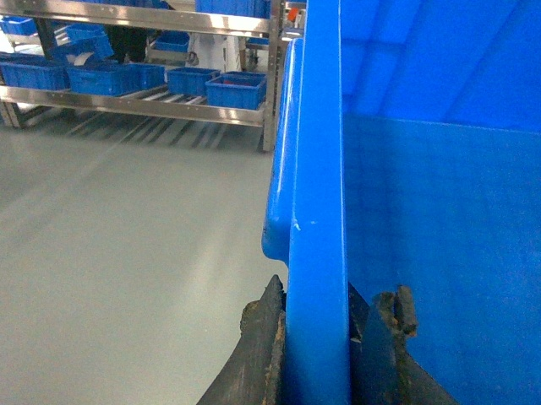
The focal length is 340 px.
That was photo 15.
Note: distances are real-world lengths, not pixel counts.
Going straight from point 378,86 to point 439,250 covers 0.143 m.
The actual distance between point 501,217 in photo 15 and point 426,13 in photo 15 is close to 0.173 m.
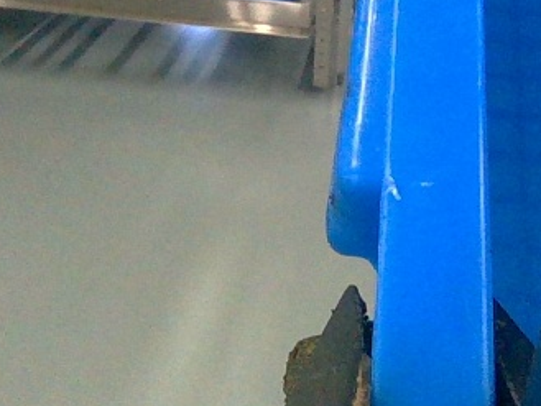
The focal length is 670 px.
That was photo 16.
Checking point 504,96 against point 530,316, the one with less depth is point 530,316.
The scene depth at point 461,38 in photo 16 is 0.101 m.
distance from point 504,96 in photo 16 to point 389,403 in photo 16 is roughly 0.230 m
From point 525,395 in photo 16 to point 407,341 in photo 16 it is 0.015 m.
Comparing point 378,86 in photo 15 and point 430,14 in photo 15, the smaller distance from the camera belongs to point 430,14 in photo 15.
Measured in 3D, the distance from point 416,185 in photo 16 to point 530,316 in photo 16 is 0.172 m.
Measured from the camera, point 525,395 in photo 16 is 0.072 m away.
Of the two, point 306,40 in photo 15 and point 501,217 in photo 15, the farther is point 501,217 in photo 15.
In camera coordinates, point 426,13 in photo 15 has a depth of 0.224 m.
